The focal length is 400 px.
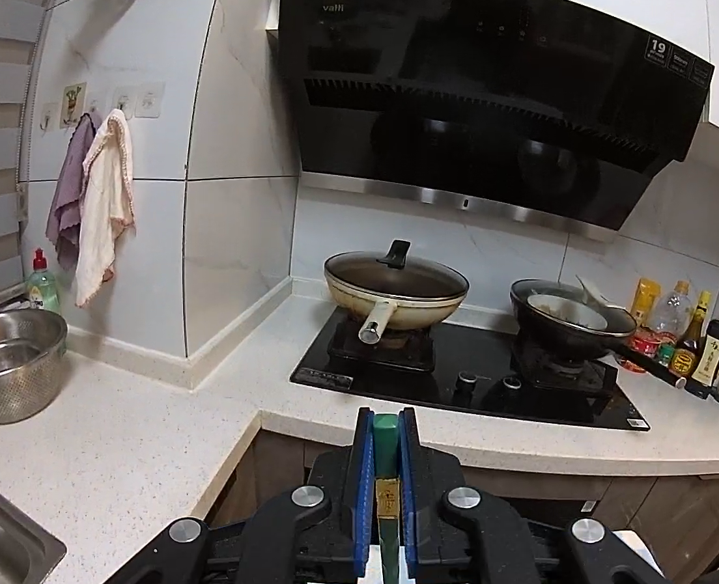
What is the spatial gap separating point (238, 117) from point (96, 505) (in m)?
0.665

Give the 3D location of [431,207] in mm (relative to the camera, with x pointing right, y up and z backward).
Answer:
(195, 234, -1075)

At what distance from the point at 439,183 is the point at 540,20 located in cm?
49.7

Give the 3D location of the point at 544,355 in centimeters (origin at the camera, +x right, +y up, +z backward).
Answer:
(43.3, -14.7, -86.5)

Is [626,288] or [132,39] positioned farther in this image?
[626,288]

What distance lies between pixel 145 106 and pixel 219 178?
19.2 centimetres

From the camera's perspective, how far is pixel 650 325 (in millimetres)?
999

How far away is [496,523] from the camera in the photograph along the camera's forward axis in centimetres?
6.2

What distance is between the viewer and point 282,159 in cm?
95.0

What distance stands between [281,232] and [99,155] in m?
0.580

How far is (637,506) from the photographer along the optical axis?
1.975 feet

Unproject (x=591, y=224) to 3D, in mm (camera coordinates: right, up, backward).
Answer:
(623, 190, -945)

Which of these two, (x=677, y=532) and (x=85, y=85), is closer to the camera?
(x=85, y=85)

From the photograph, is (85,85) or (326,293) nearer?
(85,85)

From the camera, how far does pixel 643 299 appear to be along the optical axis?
996 millimetres

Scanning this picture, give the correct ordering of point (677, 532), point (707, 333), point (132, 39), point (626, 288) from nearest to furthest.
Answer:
point (132, 39)
point (677, 532)
point (707, 333)
point (626, 288)

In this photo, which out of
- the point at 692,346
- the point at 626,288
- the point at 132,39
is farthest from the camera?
the point at 626,288

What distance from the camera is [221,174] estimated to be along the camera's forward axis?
667 mm

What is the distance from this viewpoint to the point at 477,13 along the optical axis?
57.5 centimetres

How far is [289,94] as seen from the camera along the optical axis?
0.887 m

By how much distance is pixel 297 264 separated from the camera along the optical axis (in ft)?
3.899

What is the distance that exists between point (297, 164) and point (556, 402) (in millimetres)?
889
